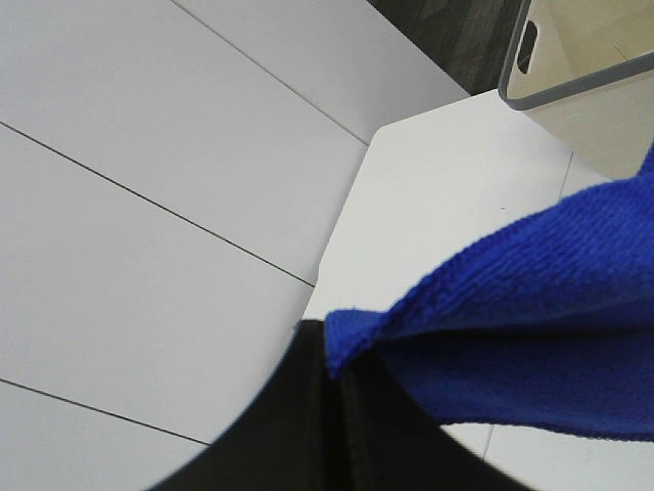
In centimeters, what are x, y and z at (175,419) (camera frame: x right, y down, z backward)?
(-31.6, 41.4, -107.2)

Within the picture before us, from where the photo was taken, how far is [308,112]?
4.190 feet

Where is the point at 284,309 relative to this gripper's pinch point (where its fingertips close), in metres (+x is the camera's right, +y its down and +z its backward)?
(-0.098, 0.176, -1.094)

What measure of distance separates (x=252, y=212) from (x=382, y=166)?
1.099 ft

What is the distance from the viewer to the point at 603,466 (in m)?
0.536

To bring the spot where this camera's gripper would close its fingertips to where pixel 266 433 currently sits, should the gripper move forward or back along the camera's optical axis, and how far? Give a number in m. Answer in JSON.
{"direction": "back", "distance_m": 0.049}

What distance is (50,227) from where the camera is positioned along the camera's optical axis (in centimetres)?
97.1

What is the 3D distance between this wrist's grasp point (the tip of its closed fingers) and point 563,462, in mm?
575

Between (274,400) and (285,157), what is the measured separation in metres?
1.170

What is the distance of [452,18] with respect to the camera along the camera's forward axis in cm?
303.0

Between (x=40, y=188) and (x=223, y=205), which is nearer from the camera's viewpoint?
(x=40, y=188)

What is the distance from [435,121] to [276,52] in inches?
16.76

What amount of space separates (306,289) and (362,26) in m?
0.731

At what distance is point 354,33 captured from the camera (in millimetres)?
1365

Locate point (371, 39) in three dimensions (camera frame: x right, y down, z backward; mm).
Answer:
(128, -507, -1398)

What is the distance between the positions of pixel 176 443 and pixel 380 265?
57.1 centimetres

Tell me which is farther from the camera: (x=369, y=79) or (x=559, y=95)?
(x=369, y=79)

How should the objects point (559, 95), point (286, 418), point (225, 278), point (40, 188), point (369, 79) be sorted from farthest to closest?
1. point (369, 79)
2. point (225, 278)
3. point (40, 188)
4. point (559, 95)
5. point (286, 418)

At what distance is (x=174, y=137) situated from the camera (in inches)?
43.24

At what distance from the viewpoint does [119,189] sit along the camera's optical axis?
3.402 feet

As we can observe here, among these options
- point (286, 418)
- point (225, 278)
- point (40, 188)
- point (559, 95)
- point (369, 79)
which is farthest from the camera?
point (369, 79)

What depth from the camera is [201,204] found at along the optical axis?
1122 millimetres

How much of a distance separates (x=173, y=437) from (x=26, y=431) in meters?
0.275

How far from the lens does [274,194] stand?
121.3 centimetres

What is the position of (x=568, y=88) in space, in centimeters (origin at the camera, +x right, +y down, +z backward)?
(26.5, -14.7, -55.5)

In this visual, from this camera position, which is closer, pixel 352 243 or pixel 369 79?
pixel 352 243

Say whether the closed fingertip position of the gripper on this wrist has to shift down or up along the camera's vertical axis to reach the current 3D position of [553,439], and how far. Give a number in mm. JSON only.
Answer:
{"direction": "down", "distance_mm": 219}
